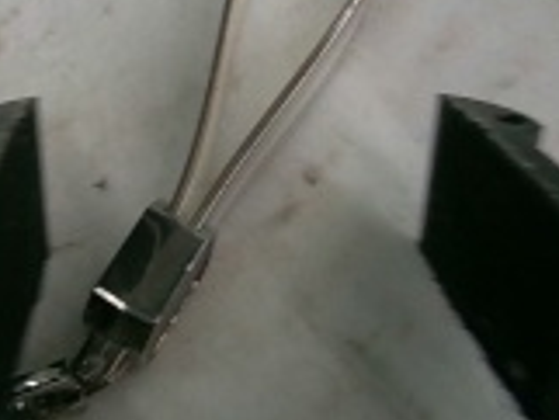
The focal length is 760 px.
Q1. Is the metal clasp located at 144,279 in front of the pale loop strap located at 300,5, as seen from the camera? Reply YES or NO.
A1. YES.

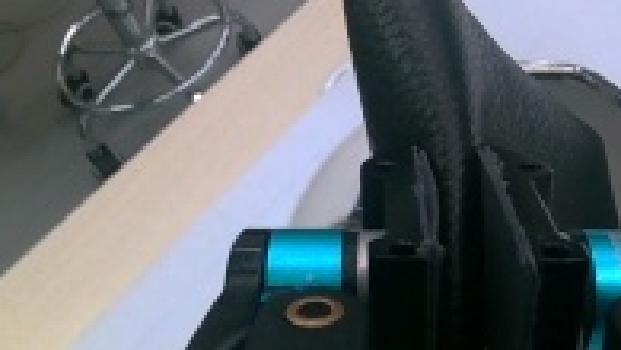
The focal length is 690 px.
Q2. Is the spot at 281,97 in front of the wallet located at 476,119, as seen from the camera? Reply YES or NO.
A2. NO.

